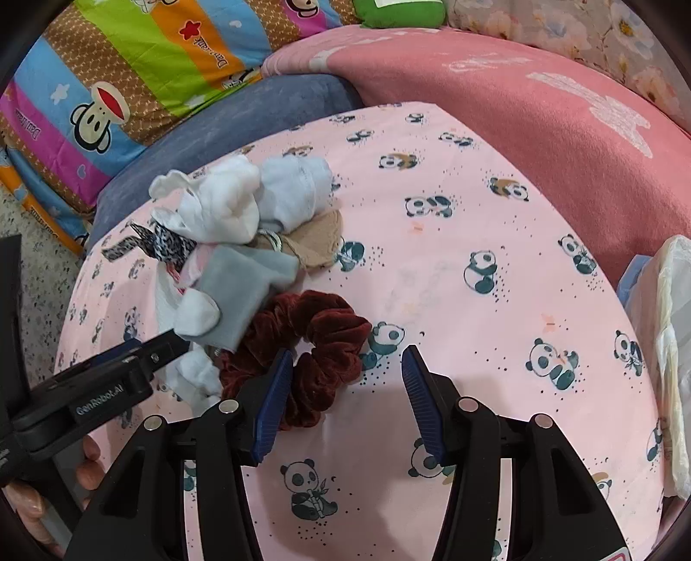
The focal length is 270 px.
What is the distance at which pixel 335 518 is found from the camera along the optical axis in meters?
0.097

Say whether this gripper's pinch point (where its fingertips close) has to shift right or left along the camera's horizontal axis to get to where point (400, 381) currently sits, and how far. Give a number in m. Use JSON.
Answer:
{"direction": "right", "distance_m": 0.026}

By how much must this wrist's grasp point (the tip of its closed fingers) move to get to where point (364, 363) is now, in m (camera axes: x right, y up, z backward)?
(0.008, -0.002, -0.009)

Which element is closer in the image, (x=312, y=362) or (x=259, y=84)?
(x=312, y=362)

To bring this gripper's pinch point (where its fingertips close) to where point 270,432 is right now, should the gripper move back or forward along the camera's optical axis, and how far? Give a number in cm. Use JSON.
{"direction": "back", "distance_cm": 5.0}

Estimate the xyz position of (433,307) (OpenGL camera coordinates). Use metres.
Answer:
(0.049, -0.009, -0.145)

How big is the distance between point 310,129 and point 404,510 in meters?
0.377

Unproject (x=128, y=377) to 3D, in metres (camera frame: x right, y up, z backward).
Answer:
(-0.095, -0.038, -0.083)

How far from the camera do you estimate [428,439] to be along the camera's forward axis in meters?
0.076

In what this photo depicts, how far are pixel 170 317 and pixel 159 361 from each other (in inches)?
2.55

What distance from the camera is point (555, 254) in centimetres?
14.3

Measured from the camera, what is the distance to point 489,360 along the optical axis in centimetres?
12.3

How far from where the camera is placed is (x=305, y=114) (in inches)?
19.10

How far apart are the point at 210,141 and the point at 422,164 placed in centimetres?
43.3

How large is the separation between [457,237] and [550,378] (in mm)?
107

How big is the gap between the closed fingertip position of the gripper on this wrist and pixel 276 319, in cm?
4.5

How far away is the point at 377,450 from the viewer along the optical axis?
0.113 meters

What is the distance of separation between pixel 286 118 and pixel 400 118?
31.7 centimetres

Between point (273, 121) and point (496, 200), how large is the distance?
0.480 meters

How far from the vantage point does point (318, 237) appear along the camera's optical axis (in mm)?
182

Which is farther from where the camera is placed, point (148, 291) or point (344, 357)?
point (148, 291)

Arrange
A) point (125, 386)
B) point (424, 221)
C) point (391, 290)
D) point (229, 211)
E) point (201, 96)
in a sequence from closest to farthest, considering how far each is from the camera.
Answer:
point (125, 386) < point (229, 211) < point (391, 290) < point (424, 221) < point (201, 96)

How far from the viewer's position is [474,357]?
126mm

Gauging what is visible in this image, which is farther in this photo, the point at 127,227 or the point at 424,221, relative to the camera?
the point at 127,227

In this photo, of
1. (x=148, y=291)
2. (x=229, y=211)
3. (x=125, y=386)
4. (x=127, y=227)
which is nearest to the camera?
(x=125, y=386)

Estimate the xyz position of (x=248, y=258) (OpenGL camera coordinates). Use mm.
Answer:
(-58, 19, -150)

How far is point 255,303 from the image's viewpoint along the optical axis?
131mm
